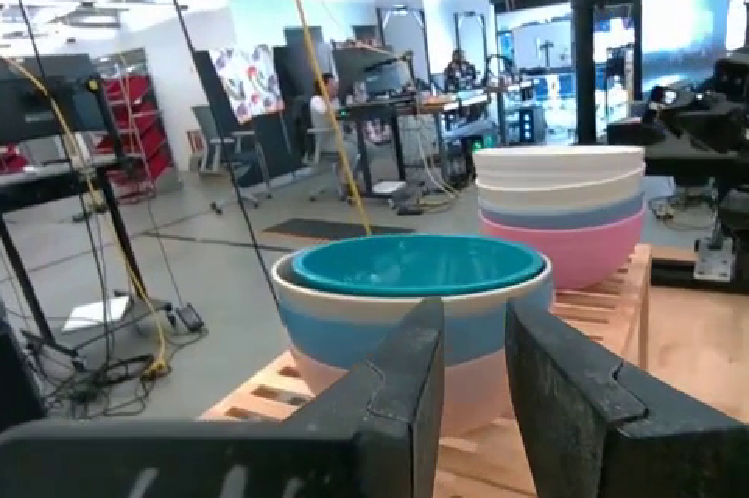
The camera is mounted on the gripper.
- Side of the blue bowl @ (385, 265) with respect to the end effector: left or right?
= left
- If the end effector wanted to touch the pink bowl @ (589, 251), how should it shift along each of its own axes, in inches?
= right 5 / down 4 / forward 12
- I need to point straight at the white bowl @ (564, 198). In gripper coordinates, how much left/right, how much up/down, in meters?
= right 0.09 / down 0.05
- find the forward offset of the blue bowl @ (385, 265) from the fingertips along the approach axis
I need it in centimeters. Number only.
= 25
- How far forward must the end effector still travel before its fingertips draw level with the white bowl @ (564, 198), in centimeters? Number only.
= 29
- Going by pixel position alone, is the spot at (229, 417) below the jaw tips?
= Yes
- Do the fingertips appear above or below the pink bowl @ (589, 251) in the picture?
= Below
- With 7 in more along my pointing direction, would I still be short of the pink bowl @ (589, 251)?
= Yes
